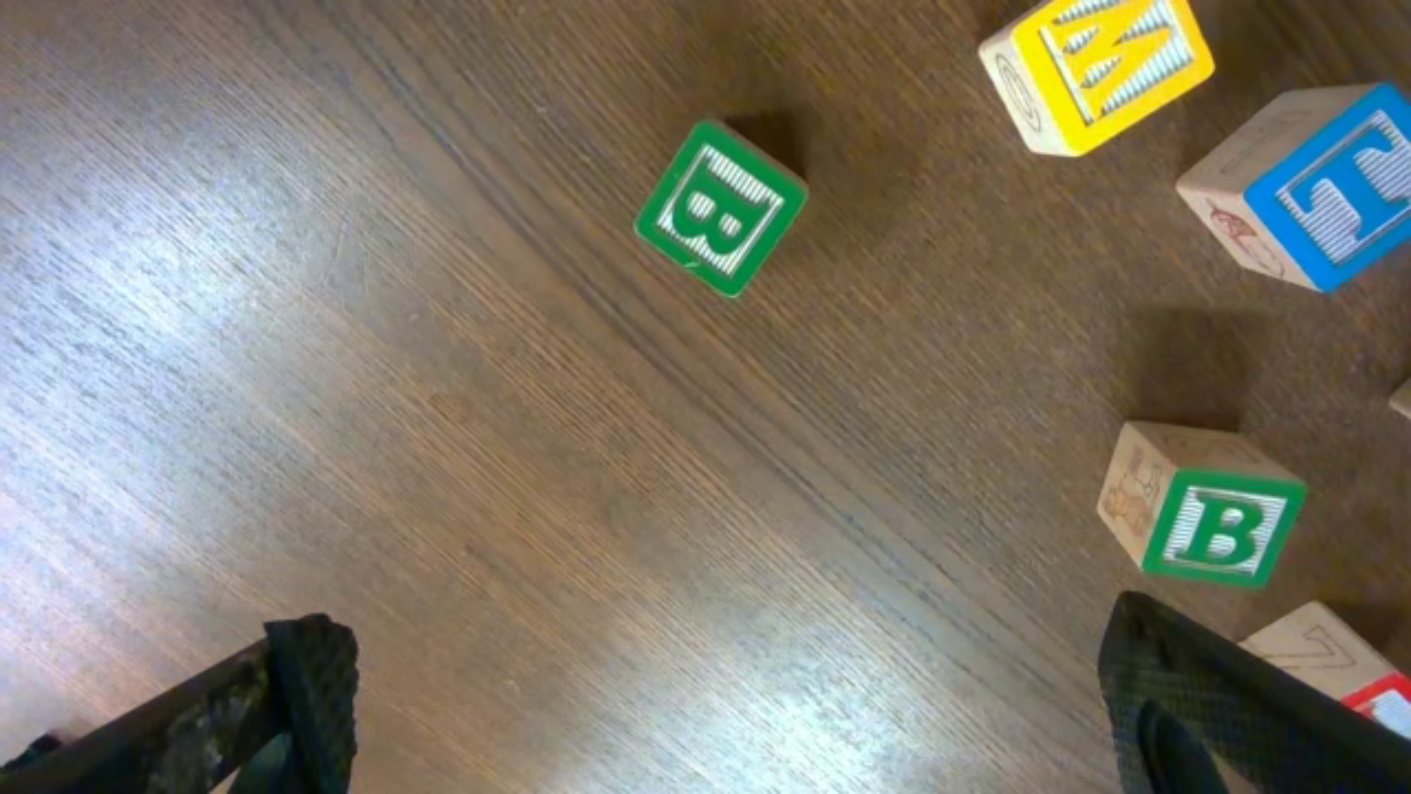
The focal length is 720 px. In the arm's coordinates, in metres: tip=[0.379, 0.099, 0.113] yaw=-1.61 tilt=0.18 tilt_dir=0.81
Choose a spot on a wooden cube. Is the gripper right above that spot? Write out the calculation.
Wooden cube: pixel (1202, 499)
Going straight down, the gripper lands at: (762, 379)
Offset right in the image ~ 0.109 m
Offset up in the image ~ -0.015 m
Image right, in the arm's axes = (cos(yaw), sin(yaw)) = (cos(-1.61), sin(-1.61)) = (-0.039, -0.999)
Image up, in the arm's axes = (-sin(yaw), cos(yaw)) = (0.999, -0.039)
Move = offset right * image right + offset up * image up = 0.109 * (-0.039, -0.999) + (-0.015) * (0.999, -0.039) = (-0.019, -0.108) m
New position = tip + move = (0.379, 0.099) + (-0.019, -0.108) = (0.360, -0.009) m
Distance to move = sqrt((-0.019)**2 + (-0.108)**2) = 0.110 m
Lined up (within 0.02 m)? 0.110 >= 0.02, so no
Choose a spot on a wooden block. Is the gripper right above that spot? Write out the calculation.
Wooden block: pixel (728, 199)
Going straight down, the gripper lands at: (762, 379)
Offset right in the image ~ -0.008 m
Offset up in the image ~ 0.053 m
Image right, in the arm's axes = (cos(yaw), sin(yaw)) = (cos(-1.61), sin(-1.61)) = (-0.039, -0.999)
Image up, in the arm's axes = (-sin(yaw), cos(yaw)) = (0.999, -0.039)
Move = offset right * image right + offset up * image up = -0.008 * (-0.039, -0.999) + 0.053 * (0.999, -0.039) = (0.053, 0.006) m
New position = tip + move = (0.379, 0.099) + (0.053, 0.006) = (0.432, 0.105) m
Distance to move = sqrt(0.053**2 + 0.006**2) = 0.053 m
Lined up (within 0.02 m)? 0.053 >= 0.02, so no
